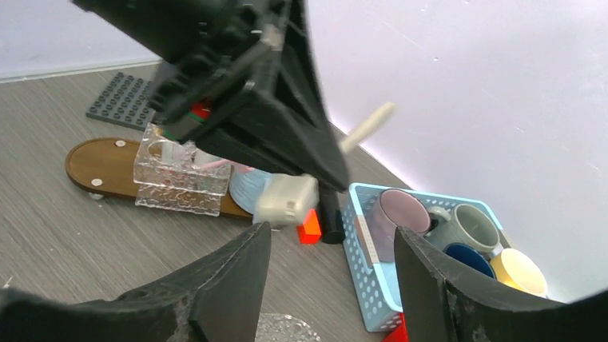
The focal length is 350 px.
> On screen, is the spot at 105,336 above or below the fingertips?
In the picture, the spot at 105,336 is below the fingertips.
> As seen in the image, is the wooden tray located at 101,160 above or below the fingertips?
The wooden tray located at 101,160 appears above the fingertips in the image.
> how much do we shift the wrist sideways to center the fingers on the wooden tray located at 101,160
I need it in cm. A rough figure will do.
Just about 30 centimeters to the left.
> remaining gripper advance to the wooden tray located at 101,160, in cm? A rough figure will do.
23 centimeters forward.
